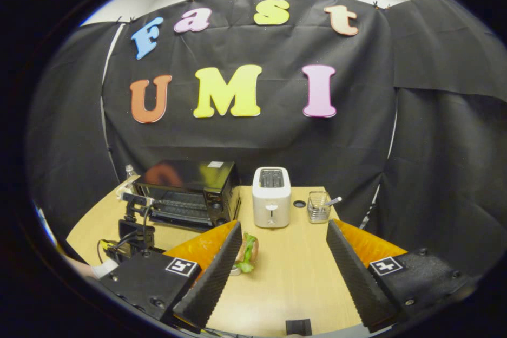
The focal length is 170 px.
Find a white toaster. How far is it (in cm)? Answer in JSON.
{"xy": [269, 182], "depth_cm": 53.4}
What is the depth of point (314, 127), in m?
0.813
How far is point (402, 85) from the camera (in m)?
0.634
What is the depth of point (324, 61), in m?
0.715
